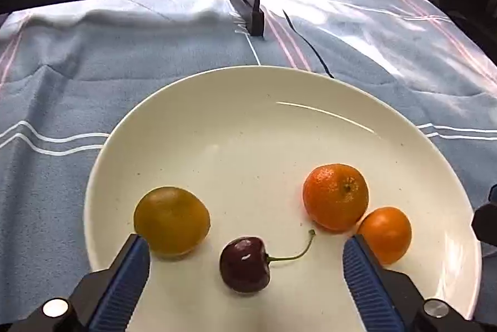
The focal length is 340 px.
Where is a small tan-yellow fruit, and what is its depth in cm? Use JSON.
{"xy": [170, 217], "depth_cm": 16.8}
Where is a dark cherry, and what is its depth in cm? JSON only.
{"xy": [244, 259], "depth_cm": 16.7}
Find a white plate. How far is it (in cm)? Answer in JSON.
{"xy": [238, 137], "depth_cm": 25.6}
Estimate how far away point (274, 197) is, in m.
0.227
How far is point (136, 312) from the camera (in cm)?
14.3
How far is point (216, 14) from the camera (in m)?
0.422
